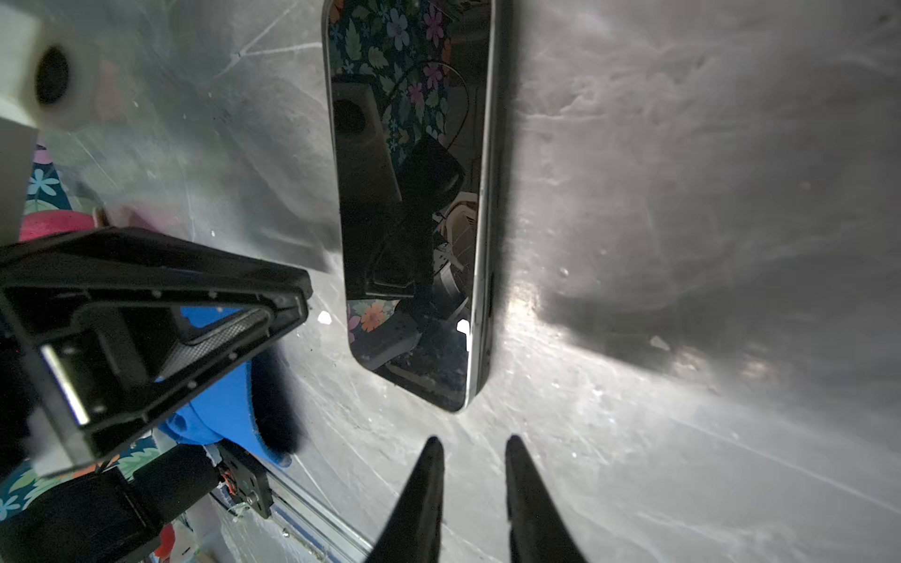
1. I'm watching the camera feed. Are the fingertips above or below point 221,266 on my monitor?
Below.
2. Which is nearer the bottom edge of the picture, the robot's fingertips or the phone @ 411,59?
The robot's fingertips.
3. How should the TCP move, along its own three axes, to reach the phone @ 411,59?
19 millimeters to the left; 101 millimeters up; 70 millimeters forward.
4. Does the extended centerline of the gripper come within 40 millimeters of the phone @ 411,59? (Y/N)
N.
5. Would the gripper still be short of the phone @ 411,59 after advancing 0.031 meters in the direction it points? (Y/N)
Y.
